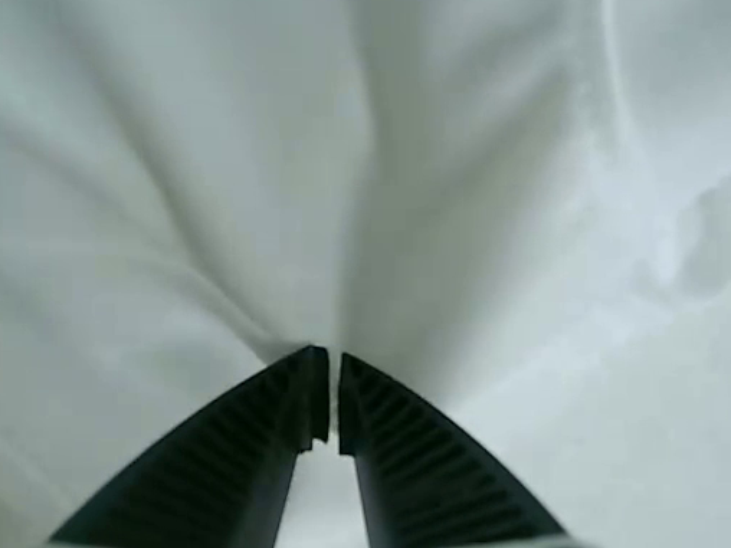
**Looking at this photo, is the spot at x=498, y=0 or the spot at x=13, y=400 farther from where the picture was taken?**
the spot at x=13, y=400

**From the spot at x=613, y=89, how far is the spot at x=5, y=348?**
13.5 centimetres

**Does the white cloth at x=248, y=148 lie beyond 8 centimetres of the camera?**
yes

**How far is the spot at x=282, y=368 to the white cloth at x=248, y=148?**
4.3 centimetres

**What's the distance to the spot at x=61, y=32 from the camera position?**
12.0 centimetres

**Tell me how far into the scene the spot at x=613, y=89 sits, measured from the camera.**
12.5 centimetres

